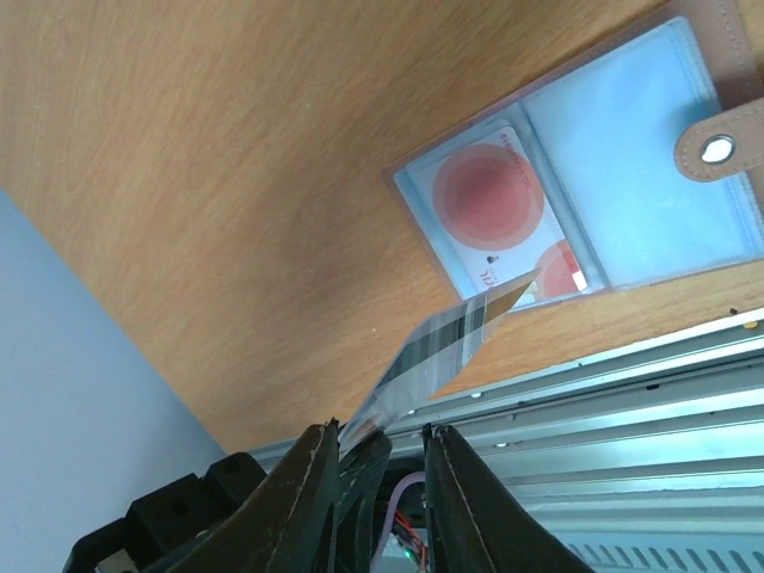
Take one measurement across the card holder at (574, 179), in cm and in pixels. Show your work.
True span: about 9.9 cm
Edge pixels: (551, 72), (669, 277)
Span in pixels = sqrt((669 - 551)^2 + (277 - 72)^2) = 237 px
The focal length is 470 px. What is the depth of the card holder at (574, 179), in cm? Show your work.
Depth = focal length * true span / span in pixels = 470 * 9.9 / 237 = 19.6 cm
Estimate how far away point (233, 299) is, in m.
0.405
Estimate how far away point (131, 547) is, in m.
0.159
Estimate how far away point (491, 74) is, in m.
0.204
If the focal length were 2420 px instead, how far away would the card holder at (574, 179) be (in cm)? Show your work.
Depth = focal length * true span / span in pixels = 2420 * 9.9 / 237 = 101.1 cm
